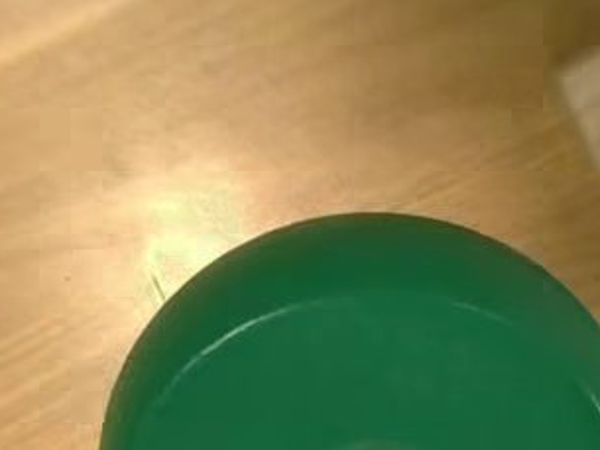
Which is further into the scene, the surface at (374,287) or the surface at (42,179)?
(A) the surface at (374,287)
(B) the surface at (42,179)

B

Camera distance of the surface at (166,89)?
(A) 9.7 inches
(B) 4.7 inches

A

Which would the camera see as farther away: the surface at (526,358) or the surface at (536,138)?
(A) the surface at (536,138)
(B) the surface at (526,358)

A

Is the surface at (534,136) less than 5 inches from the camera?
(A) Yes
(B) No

B

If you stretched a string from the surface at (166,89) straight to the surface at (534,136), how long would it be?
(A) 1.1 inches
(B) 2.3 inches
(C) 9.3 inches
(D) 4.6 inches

D

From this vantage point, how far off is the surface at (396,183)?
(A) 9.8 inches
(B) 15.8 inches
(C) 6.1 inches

A

